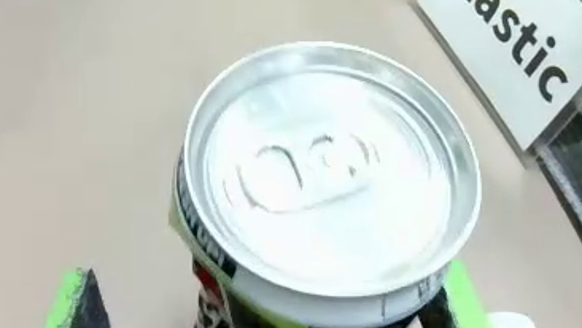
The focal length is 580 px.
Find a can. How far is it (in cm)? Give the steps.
Pixel: (325, 203)
Edges: (186, 132), (409, 322)
Apparent span = √((409 - 186)² + (322 - 132)²) = 293 px
True span ≈ 5.0 cm
Depth = focal length · true span / apparent span = 580 · 5.0 / 293 = 9.9 cm
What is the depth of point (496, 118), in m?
0.268
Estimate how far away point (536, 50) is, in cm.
23.7
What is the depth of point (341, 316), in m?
0.087
